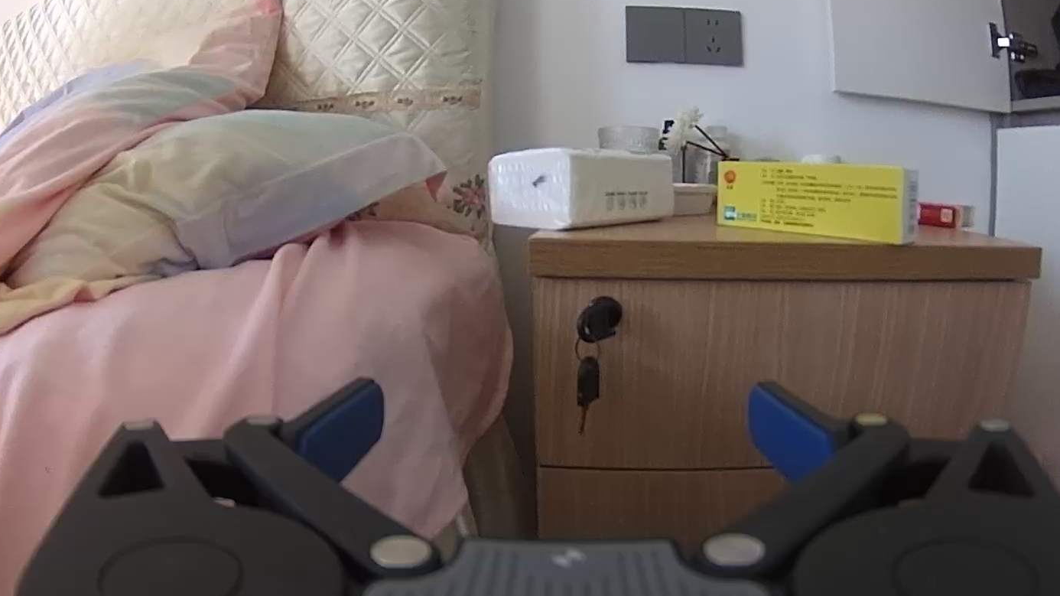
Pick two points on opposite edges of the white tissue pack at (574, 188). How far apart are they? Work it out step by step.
Actual size ≈ 15.3 cm
Edge pixels: (489, 188), (672, 188)
Size in pixels = 672 − 489 = 183 px
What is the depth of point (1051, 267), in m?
0.60
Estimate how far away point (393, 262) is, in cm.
41.7
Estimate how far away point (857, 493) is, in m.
0.07
